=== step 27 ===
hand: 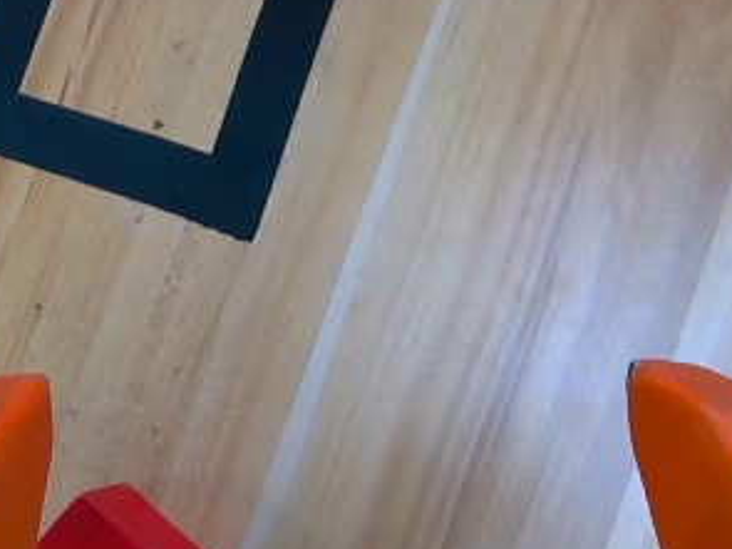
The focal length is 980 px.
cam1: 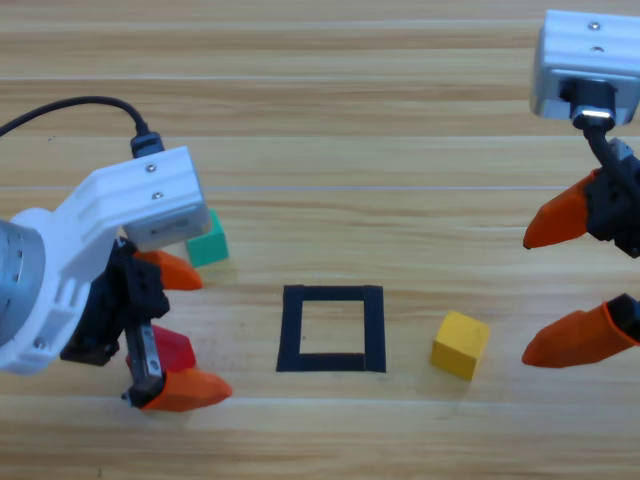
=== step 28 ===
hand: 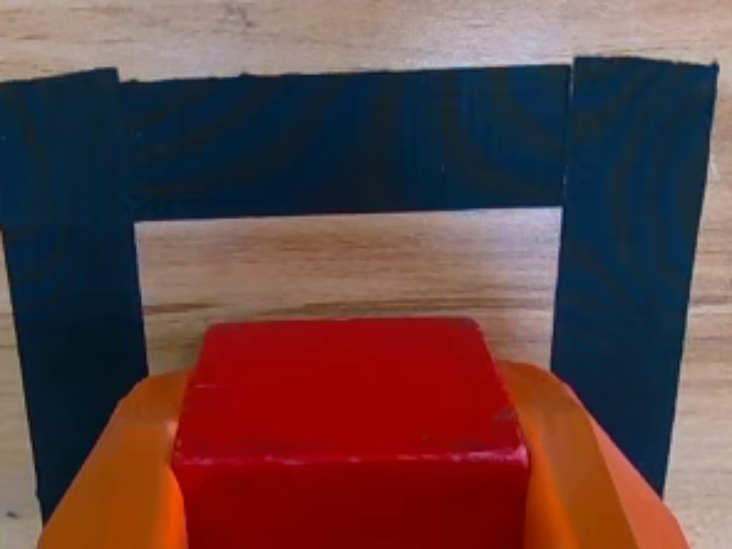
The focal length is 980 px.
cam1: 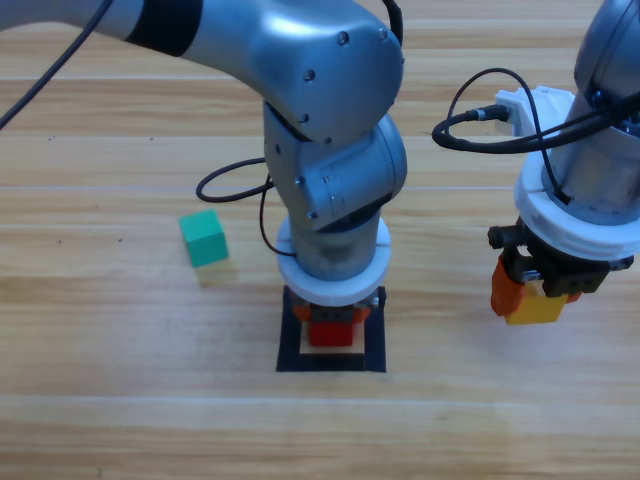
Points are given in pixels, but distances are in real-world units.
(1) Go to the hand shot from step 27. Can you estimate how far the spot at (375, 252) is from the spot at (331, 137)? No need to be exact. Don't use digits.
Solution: Thirty-five millimetres.
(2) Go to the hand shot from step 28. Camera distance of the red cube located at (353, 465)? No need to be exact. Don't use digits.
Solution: One hundred eight millimetres.
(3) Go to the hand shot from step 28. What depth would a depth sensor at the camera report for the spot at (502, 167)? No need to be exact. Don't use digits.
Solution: One hundred forty-three millimetres.
